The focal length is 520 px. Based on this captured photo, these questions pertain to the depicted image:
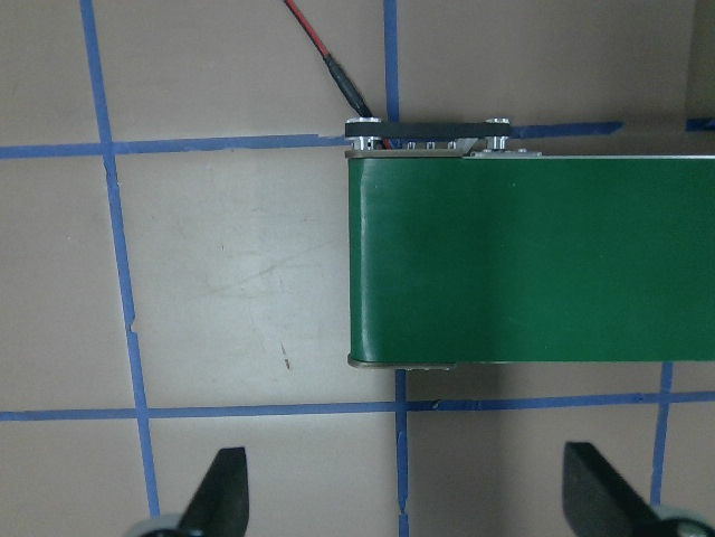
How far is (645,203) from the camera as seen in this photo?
14.41 inches

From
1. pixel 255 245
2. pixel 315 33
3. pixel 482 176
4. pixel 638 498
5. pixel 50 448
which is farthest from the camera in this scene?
pixel 50 448

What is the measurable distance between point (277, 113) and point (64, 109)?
17.7cm

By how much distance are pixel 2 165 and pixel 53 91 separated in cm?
7.8

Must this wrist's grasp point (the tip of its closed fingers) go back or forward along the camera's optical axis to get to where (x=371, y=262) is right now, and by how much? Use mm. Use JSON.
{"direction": "forward", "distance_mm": 215}

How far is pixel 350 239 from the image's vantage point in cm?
37.9

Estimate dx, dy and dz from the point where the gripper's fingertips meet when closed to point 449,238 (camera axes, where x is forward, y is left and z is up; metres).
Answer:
(0.211, -0.052, 0.080)

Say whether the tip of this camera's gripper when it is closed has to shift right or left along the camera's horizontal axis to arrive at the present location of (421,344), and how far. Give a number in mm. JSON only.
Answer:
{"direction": "right", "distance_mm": 33}

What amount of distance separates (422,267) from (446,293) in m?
0.026

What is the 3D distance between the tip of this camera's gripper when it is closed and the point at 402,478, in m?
0.361

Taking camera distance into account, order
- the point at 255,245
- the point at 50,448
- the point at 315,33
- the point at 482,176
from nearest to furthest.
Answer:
the point at 482,176
the point at 315,33
the point at 255,245
the point at 50,448

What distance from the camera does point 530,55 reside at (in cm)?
41.2

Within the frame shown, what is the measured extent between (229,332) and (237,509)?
1.122 feet

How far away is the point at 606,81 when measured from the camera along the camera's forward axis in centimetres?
41.5

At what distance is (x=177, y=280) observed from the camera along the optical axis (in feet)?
1.495

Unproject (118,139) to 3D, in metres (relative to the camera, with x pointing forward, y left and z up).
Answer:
(0.431, 0.201, 0.109)

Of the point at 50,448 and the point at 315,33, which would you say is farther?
the point at 50,448

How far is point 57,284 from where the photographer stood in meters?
0.458

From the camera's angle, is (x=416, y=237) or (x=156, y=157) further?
(x=156, y=157)

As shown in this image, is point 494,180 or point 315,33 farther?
point 315,33

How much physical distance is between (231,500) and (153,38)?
1.301ft

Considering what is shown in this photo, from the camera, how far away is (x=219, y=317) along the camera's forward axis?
46.2 centimetres

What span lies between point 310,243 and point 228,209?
75 mm

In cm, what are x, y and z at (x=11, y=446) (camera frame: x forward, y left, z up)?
(49.2, 33.3, -16.8)

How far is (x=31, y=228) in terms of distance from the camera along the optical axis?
17.63 inches

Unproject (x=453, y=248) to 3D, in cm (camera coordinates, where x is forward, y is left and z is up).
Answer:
(37.3, -6.7, 1.6)

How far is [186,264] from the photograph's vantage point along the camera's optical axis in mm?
453
